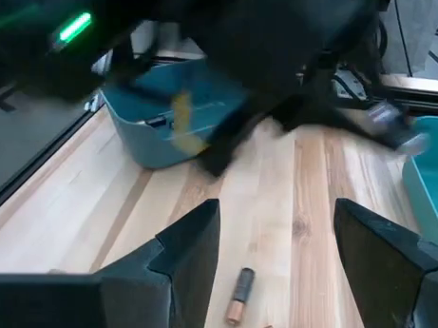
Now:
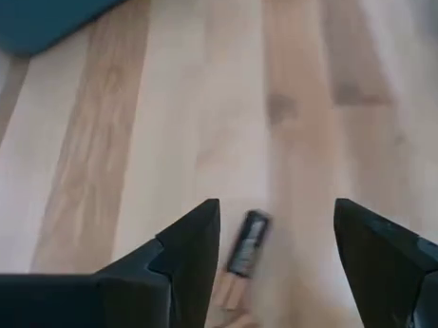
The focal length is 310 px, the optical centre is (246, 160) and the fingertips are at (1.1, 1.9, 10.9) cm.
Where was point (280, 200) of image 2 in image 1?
[297, 278]
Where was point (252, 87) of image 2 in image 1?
[285, 214]
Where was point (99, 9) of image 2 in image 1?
[198, 154]
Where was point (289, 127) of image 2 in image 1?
[305, 240]
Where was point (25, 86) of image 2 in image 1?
[148, 186]
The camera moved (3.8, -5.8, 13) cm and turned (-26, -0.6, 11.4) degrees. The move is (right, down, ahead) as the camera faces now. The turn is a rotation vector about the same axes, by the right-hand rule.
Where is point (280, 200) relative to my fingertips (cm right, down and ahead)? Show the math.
Match in image 1: (297, 278)
Lens distortion: small
With the camera's turn undone = (297, 278) rotated by (26, 0.6, -11.4) degrees = (305, 121)
Parallax in y = 121 − 200 = -79 px
Pixels from centre = 121 − 160 = -39 px
Depth = (focal length × move down − pixels from centre × move ahead) ÷ parallax = (310 × (-5.8) − (-39) × 13) ÷ (-79) = (-1798 − (-507)) ÷ (-79) = -1291 ÷ (-79) = 16.3 cm
Right of the camera = (x − centre x) × depth ÷ focal length = (280 − 246) × 16.3 ÷ 310 = 1.8 cm
Down from the camera = (y − centre y) × depth ÷ focal length = (200 − 160) × 16.3 ÷ 310 = 2.1 cm
From the fingertips = (right, down, depth) − fingertips = (1.8, 2.1, 16.3) − (1.1, 1.9, 10.9) = (0.7, 0.2, 5.4) cm
Between the fingers? no
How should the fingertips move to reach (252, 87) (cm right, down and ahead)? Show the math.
Match in image 1: (285, 214)
Lens distortion: small
With the camera's turn undone = (285, 214) rotated by (26, 0.6, -11.4) degrees = (285, 62)
Parallax in x = 285 − 252 = 33 px
Pixels from centre = 285 − 246 = 39 px
Depth = (focal length × move right − pixels from centre × move ahead) ÷ parallax = (310 × 3.8 − 39 × 13) ÷ 33 = (1178 − 507) ÷ 33 = 671 ÷ 33 = 20.3 cm
Right of the camera = (x − centre x) × depth ÷ focal length = (252 − 246) × 20.3 ÷ 310 = 0.4 cm
Down from the camera = (y − centre y) × depth ÷ focal length = (87 − 160) × 20.3 ÷ 310 = -4.8 cm
From the fingertips = (right, down, depth) − fingertips = (0.4, -4.8, 20.3) − (1.1, 1.9, 10.9) = (-0.7, -6.7, 9.4) cm
Between the fingers? no
